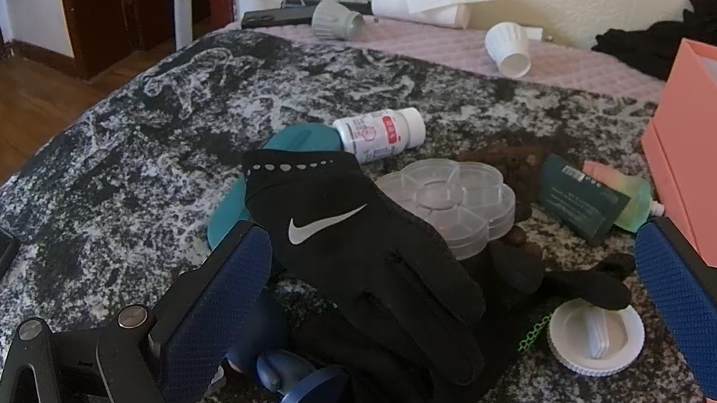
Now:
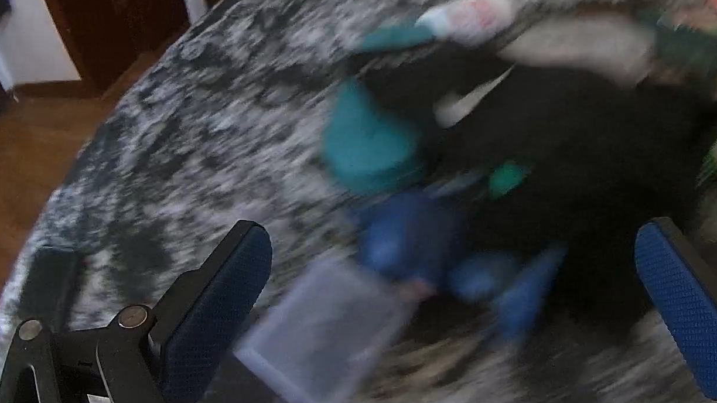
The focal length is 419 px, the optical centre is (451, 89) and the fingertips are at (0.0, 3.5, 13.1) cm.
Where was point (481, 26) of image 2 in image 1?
[388, 141]
